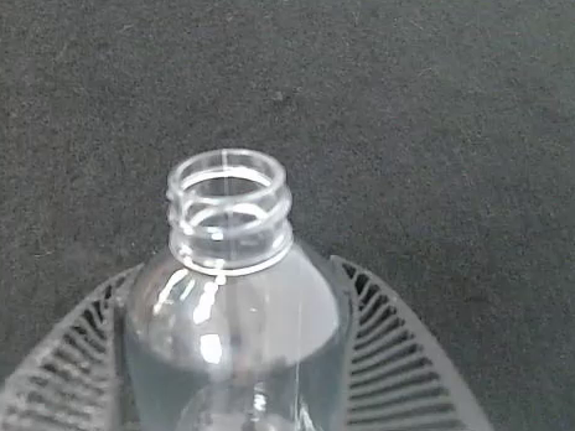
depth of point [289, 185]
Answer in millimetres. Around 220 mm.
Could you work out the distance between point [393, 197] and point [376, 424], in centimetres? Around 14.3 cm.
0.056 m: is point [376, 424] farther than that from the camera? Yes.
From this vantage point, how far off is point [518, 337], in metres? Around 0.206 m.
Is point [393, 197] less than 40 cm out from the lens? Yes.
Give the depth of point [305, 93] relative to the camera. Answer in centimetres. Around 24.0 cm.
